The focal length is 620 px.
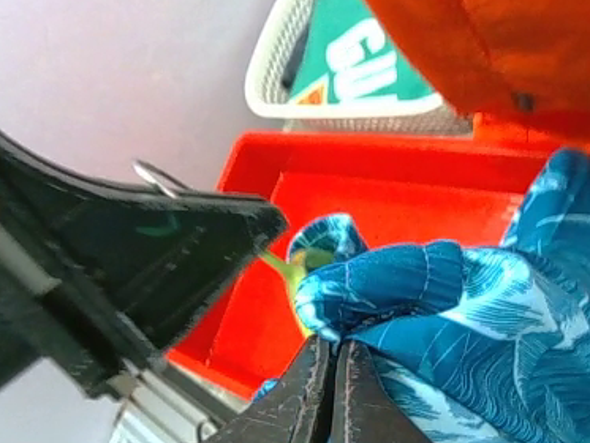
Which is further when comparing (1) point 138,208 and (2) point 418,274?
(1) point 138,208

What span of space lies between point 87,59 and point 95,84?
2.8 cm

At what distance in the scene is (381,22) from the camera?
0.359m

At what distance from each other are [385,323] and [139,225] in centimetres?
12.7

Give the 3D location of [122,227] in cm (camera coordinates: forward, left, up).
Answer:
(23.3, 6.2, -0.3)

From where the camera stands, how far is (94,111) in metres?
0.765

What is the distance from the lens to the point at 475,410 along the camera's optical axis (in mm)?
131

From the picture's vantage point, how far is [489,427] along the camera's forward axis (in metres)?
0.131

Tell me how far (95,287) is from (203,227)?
0.049 meters

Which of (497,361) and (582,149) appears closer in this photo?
(497,361)

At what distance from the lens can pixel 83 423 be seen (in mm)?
833

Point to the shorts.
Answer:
(584,325)

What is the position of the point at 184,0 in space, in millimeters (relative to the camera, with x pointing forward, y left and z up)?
(808, 134, 271)

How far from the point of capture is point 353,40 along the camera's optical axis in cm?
74.3

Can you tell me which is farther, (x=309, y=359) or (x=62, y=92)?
(x=62, y=92)

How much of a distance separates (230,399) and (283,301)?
0.445ft

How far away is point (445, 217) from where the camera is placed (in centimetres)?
63.1

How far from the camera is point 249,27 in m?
0.872
